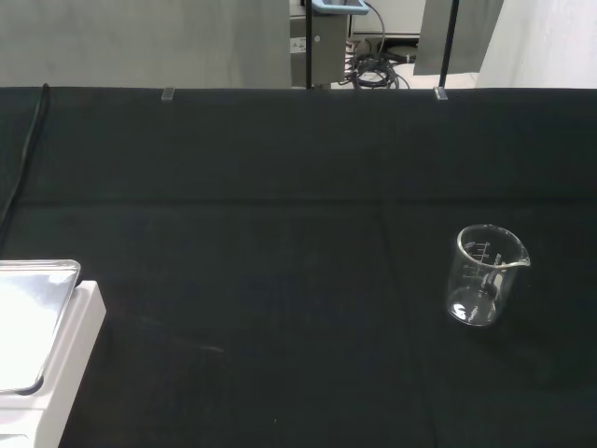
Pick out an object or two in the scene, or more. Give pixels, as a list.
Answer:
- beaker (487, 275)

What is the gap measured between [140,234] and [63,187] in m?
0.17

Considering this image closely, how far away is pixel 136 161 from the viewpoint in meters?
0.89

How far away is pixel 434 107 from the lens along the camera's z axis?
1019mm

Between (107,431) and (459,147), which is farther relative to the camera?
(459,147)

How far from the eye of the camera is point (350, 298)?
0.68m

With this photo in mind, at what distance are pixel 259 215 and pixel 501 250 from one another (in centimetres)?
32.4

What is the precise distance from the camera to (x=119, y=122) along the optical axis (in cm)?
97.6

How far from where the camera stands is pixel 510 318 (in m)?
0.66

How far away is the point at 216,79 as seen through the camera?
188.0 centimetres

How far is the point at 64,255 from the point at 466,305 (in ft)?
1.63

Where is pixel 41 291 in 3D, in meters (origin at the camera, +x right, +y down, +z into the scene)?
(-0.265, 0.068, 0.587)

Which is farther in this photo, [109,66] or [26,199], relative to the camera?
[109,66]

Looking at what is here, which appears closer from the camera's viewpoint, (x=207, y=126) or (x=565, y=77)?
(x=207, y=126)

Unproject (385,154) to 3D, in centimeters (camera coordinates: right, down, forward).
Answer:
(13.5, -11.3, 90.8)

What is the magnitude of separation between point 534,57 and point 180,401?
144.4 centimetres

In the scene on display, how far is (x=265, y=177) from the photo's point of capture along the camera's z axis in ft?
2.82

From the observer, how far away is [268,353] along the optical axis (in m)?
0.62
